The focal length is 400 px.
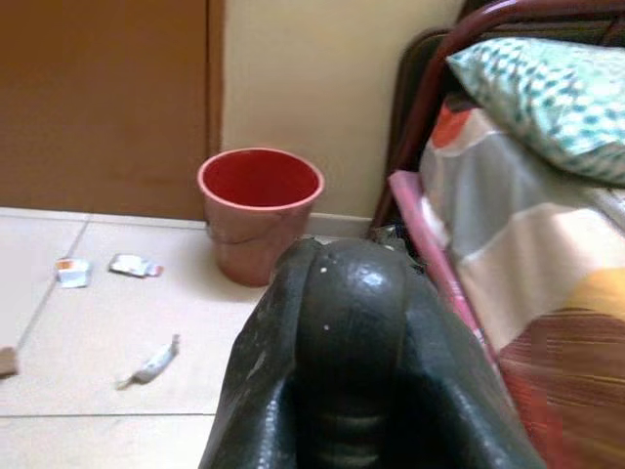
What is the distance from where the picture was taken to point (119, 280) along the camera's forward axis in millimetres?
1014

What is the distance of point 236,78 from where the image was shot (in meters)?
0.96

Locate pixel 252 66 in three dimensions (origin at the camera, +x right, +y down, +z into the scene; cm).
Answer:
(-14.9, -38.0, 94.6)

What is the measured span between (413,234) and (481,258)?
19.3 centimetres

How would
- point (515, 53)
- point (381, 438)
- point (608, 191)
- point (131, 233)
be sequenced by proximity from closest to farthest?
point (381, 438) → point (608, 191) → point (515, 53) → point (131, 233)

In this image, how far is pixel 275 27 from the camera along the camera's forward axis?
2.944 ft

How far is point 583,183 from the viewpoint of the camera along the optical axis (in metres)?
0.57

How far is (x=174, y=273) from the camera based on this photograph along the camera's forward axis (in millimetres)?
1062

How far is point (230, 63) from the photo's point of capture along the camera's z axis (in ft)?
3.08

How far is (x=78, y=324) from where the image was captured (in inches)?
35.69

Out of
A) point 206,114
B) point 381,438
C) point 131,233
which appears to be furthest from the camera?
point 131,233

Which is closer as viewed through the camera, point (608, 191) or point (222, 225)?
point (608, 191)

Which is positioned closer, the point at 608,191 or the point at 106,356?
the point at 608,191

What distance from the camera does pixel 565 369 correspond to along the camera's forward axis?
477 millimetres

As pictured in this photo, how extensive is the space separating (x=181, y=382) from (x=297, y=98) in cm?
71.3

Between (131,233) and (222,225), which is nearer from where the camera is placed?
(222,225)

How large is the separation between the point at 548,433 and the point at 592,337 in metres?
0.13

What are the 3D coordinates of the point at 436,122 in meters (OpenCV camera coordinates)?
(0.276, -0.238, 0.910)

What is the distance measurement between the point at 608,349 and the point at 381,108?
752mm

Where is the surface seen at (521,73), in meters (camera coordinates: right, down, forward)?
(0.342, -0.253, 0.659)

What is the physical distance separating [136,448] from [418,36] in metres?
1.03

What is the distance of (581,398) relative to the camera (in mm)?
454

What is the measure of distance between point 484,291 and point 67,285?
3.107 ft
